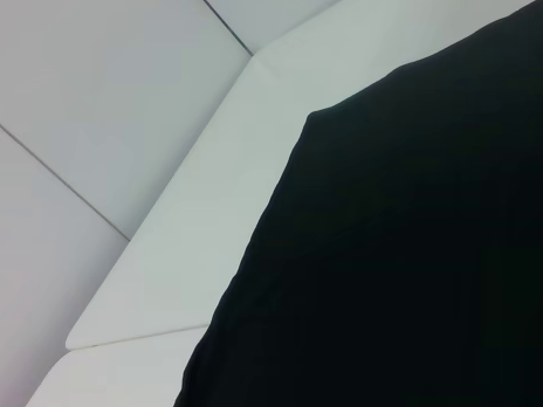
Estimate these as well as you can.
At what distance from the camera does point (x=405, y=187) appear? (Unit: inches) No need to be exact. Maybe 21 inches.
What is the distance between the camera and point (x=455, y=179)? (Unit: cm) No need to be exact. It's roughly 50 centimetres from the lens.
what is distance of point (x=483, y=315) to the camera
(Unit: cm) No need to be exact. Looks like 39 centimetres.
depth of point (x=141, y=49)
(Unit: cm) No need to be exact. It's roughly 100 centimetres from the lens.
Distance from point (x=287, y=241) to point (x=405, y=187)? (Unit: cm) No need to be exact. roughly 12 centimetres
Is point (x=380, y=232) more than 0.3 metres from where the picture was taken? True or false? True
